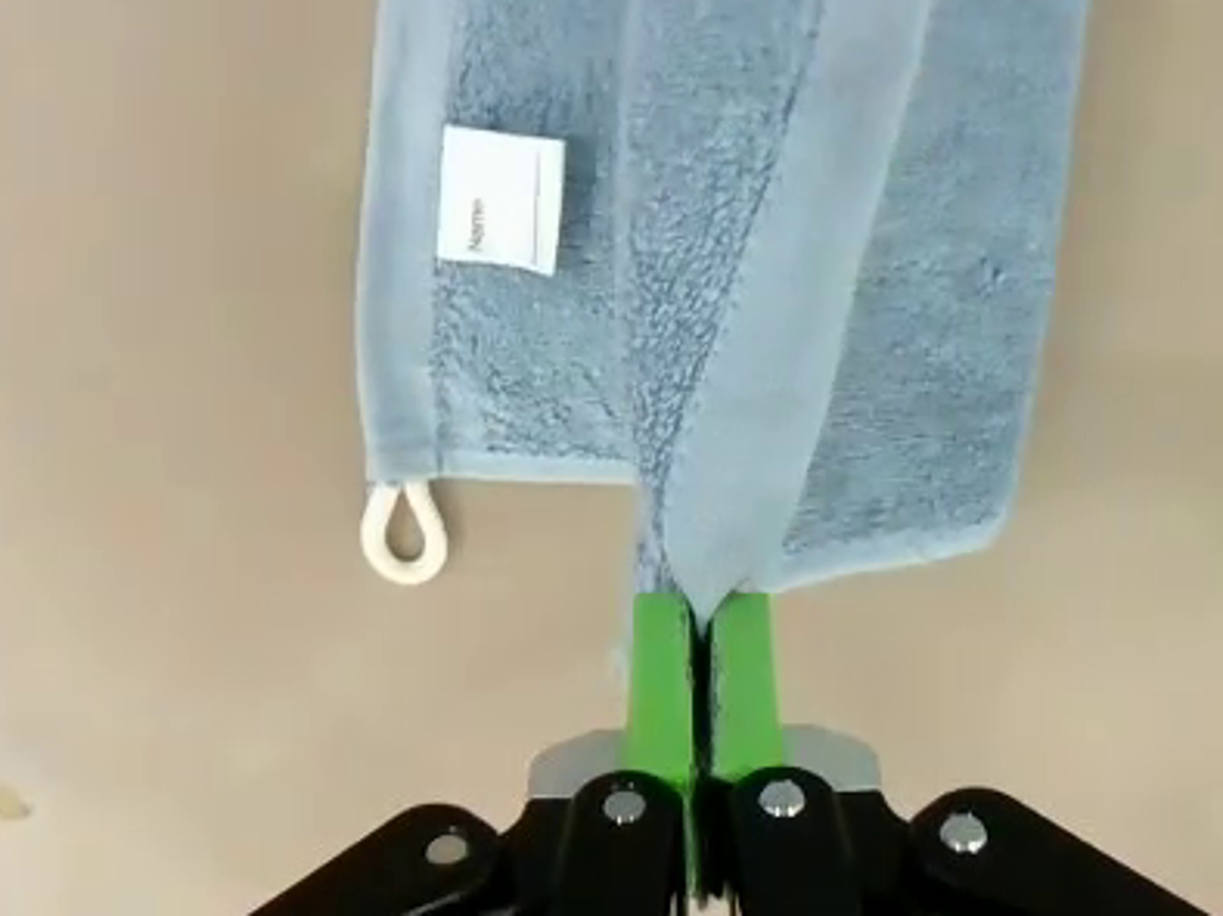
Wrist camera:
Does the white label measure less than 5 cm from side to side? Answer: Yes.
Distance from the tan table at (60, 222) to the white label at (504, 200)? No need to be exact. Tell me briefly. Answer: Just about 12 cm.
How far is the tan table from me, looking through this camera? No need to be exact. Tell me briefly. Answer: Roughly 26 cm.
